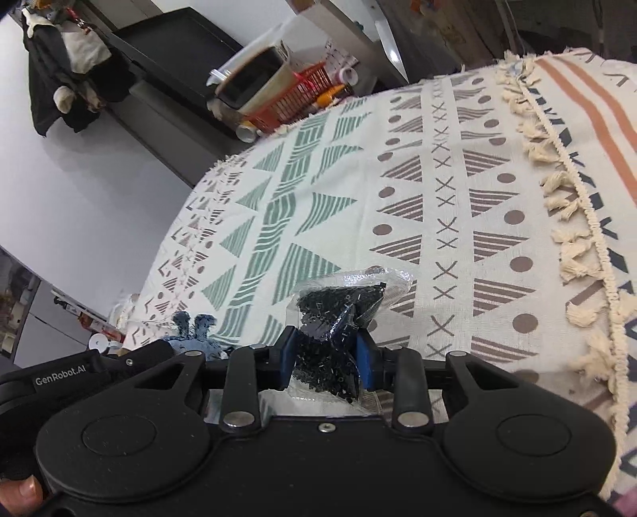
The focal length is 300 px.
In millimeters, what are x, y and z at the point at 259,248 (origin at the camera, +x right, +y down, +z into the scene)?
(-88, -18, 381)

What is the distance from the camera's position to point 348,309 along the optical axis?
13.4cm

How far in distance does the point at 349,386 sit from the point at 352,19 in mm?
947

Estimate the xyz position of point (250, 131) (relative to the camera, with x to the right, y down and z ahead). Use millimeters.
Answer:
(-210, -362, 744)

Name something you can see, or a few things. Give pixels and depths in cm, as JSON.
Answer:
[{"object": "bedspread", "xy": [457, 207], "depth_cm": 24.2}]

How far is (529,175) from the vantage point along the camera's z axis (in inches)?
8.34

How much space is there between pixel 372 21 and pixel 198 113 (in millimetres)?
571

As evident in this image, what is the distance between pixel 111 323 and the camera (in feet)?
3.714

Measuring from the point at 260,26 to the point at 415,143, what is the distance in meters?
0.824

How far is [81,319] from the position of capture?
1.734 m

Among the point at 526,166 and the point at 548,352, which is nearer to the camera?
the point at 548,352

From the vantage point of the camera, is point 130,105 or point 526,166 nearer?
point 526,166

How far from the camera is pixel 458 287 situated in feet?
0.675

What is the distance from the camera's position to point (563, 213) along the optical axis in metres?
0.174

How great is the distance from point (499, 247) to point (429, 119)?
0.656ft

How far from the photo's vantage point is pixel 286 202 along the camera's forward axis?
392 millimetres

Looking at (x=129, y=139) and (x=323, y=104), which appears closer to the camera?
(x=323, y=104)

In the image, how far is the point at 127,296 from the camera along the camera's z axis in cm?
116.3
